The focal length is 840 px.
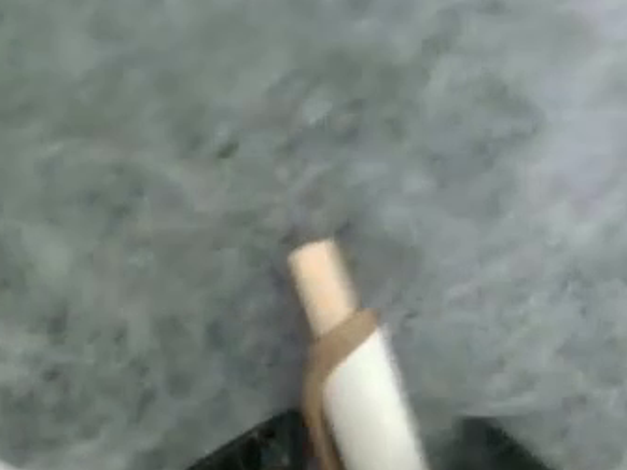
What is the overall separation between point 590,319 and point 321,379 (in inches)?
1.57

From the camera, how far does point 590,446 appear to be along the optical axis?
0.396 feet

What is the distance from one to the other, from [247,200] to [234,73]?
1.7 cm

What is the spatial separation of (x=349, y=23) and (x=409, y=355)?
4.7 centimetres

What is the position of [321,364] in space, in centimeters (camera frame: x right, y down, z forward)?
(0.1, 1.8, 11.4)

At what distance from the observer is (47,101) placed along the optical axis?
4.60 inches

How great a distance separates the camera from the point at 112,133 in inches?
4.61

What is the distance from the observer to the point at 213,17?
0.116m

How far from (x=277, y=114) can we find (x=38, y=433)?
0.056 metres

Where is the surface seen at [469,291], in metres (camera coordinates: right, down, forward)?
(0.022, 0.008, 0.118)

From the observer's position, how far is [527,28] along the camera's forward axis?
115 mm

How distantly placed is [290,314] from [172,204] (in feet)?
0.072

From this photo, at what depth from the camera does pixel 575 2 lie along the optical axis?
0.378 ft

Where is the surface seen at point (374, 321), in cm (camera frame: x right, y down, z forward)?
(0.8, 1.2, 11.5)

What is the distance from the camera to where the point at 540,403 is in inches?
4.73

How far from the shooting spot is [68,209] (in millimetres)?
118

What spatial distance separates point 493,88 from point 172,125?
0.144 feet

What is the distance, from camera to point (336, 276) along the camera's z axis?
114 millimetres
